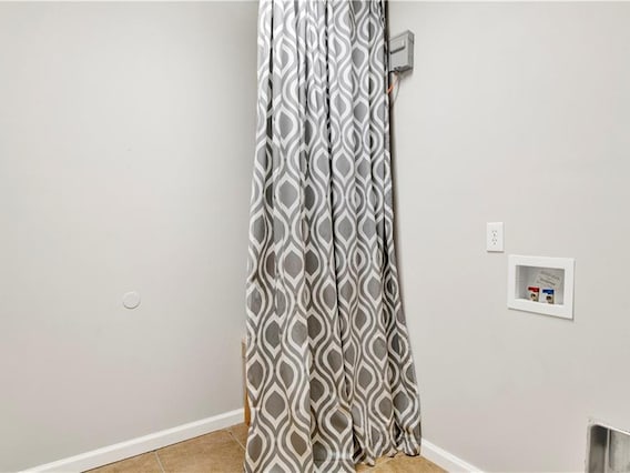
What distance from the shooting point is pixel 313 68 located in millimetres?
1619

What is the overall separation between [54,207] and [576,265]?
6.38 ft

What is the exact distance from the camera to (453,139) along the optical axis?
5.04 ft

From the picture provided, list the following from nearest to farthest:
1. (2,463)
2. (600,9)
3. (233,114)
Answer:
(600,9) < (2,463) < (233,114)

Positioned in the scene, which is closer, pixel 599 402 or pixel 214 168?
pixel 599 402

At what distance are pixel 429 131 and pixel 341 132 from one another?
1.27ft

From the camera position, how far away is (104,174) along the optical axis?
5.44 ft

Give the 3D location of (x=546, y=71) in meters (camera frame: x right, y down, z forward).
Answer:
(0.78, -0.56, 1.24)

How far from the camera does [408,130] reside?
5.66 feet

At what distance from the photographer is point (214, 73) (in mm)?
1934

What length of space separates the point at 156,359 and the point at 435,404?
1295 millimetres

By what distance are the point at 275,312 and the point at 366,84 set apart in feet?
3.61

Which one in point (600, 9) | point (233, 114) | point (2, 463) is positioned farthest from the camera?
point (233, 114)

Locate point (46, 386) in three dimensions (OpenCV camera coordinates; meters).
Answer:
(-1.09, 0.61, 1.57)

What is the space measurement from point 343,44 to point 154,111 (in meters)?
0.92

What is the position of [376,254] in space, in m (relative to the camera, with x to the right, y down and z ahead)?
(0.28, 0.08, 1.69)

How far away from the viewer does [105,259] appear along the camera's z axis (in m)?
1.67

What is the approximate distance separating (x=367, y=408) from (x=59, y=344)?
1329 millimetres

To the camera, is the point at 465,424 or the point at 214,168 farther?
the point at 214,168

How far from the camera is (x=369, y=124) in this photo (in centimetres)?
174

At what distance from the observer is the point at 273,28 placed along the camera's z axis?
5.25 feet

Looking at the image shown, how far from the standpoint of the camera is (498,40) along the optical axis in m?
1.38

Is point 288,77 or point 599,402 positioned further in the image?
point 288,77
